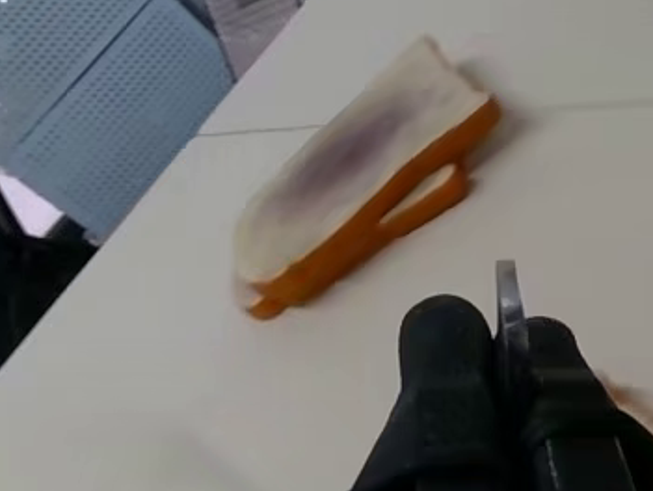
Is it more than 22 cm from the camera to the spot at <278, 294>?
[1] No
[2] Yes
2
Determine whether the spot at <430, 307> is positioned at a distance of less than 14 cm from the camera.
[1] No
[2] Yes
2
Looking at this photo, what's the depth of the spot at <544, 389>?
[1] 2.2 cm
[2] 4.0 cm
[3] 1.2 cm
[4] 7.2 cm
4
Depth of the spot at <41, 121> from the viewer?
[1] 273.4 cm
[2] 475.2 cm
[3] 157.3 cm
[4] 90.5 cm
3
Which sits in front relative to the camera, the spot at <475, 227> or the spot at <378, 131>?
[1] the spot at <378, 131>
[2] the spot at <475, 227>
2
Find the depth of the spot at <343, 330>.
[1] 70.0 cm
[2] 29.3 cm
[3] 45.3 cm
2
